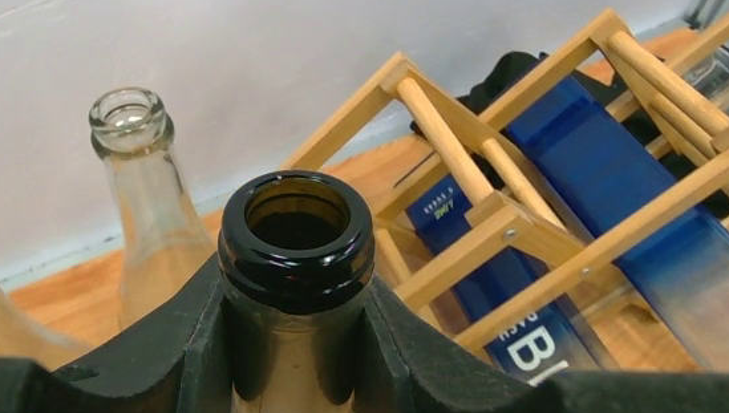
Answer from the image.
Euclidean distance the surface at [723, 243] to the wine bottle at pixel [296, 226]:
32.4 centimeters
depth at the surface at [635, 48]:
37.4 centimeters
